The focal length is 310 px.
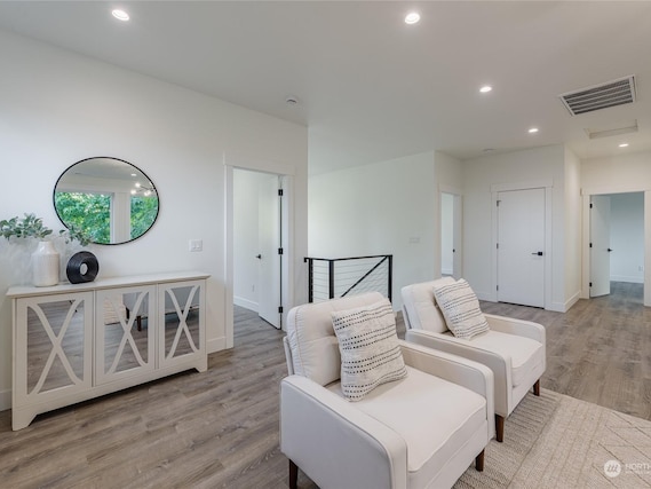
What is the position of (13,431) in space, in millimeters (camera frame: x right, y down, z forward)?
(-2004, 1195, 1961)

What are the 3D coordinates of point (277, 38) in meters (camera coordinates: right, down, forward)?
(-0.36, -1.54, 2.30)

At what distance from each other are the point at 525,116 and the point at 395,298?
11.5 ft

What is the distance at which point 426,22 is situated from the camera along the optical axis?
2.13 metres

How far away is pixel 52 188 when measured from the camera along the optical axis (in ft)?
7.85

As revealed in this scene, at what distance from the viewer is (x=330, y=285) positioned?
3.83m

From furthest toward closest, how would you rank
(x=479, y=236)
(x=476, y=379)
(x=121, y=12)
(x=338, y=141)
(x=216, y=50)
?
(x=479, y=236), (x=338, y=141), (x=216, y=50), (x=121, y=12), (x=476, y=379)

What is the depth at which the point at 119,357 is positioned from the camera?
7.73ft

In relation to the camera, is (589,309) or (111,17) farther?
(589,309)

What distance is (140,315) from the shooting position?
2.47 m

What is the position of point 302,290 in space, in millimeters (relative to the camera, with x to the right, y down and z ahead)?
(-302, 598, 4036)

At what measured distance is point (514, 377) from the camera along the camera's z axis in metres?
1.89

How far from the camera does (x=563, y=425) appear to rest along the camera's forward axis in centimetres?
204

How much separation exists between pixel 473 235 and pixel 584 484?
189 inches

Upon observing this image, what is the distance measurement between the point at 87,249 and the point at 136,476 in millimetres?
1802

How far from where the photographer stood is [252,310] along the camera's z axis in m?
4.98

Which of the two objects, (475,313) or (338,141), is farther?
(338,141)

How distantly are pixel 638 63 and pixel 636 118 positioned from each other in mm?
1666

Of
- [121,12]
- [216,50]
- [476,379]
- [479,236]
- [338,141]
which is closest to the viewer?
[476,379]

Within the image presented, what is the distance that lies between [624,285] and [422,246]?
5.71 m

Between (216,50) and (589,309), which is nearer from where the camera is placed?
(216,50)

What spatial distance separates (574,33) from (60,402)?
450 centimetres

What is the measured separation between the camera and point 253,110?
3558mm
